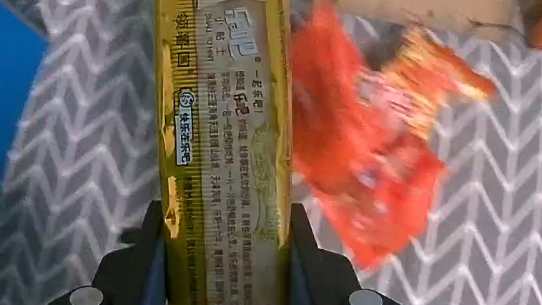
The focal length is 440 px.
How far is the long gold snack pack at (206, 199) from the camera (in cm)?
10.7
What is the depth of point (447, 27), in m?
0.995
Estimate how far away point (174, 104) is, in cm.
10.8
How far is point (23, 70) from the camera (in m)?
0.331
